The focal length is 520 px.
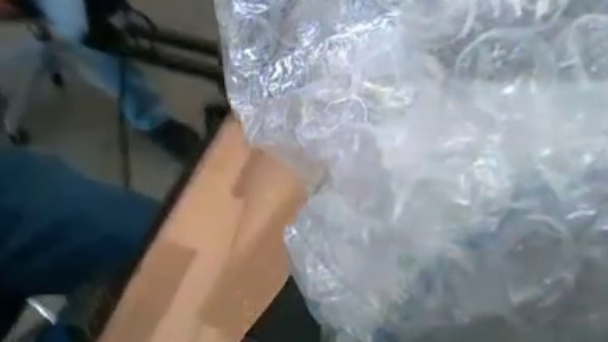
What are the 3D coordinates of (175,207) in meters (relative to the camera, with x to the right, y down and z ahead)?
(-0.160, 0.046, 0.637)

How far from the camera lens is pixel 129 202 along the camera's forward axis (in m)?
0.756

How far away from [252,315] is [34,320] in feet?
1.388

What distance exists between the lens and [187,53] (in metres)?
0.827

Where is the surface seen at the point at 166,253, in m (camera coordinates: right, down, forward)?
(-0.160, 0.096, 0.590)

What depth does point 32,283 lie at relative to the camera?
70.4cm

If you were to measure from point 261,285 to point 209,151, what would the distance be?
22.1 cm

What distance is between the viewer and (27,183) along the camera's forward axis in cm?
71.1

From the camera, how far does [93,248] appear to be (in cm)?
71.6

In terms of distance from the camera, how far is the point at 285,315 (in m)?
0.078

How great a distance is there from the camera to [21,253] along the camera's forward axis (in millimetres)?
681

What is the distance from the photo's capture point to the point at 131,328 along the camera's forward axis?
52.2cm

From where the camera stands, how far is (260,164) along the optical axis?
2.314 feet

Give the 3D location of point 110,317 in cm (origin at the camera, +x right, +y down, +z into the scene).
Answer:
(-20.2, 15.3, 52.4)
